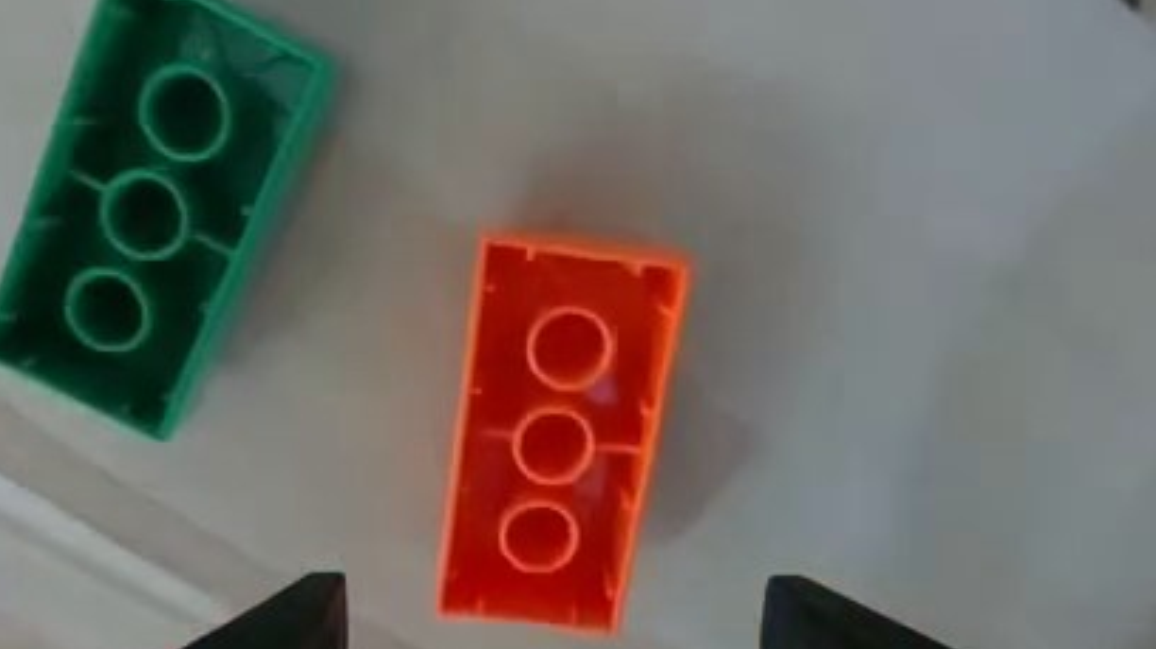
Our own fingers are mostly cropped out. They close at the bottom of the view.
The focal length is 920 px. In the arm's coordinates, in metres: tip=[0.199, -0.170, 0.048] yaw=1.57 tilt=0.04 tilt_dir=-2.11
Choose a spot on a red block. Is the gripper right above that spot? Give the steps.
Red block: at (559, 435)
Going straight down, the gripper lands at: (559, 491)
Gap right in the picture: about 0.000 m
Gap up in the picture: about 0.009 m
Picture right, in the arm's axes = (cos(yaw), sin(yaw)) = (cos(1.57), sin(1.57)) = (0.001, 1.000)
Picture up, in the arm's axes = (-sin(yaw), cos(yaw)) = (-1.000, 0.001)
Move = gap right * picture right + gap up * picture up = 0.000 * (0.001, 1.000) + 0.009 * (-1.000, 0.001) = (-0.009, 0.000) m
Goal = tip + move = (0.199, -0.170) + (-0.009, 0.000) = (0.190, -0.170) m
Distance to move = sqrt((-0.009)^2 + 0.000^2) = 0.009 m
Lined up (within 0.02 m)? 0.009 < 0.02, so yes
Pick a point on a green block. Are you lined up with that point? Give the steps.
Green block: at (157, 194)
Going straight down, the gripper lands at: (559, 491)
Gap right in the picture: about -0.064 m
Gap up in the picture: about 0.048 m
Picture right, in the arm's axes = (cos(yaw), sin(yaw)) = (cos(1.57), sin(1.57)) = (0.001, 1.000)
Picture up, in the arm's axes = (-sin(yaw), cos(yaw)) = (-1.000, 0.001)
Move = gap right * picture right + gap up * picture up = -0.064 * (0.001, 1.000) + 0.048 * (-1.000, 0.001) = (-0.048, -0.064) m
Goal = tip + move = (0.199, -0.170) + (-0.048, -0.064) = (0.151, -0.234) m
Distance to move = sqrt((-0.048)^2 + (-0.064)^2) = 0.080 m
Lined up (within 0.02 m)? 0.080 >= 0.02, so no
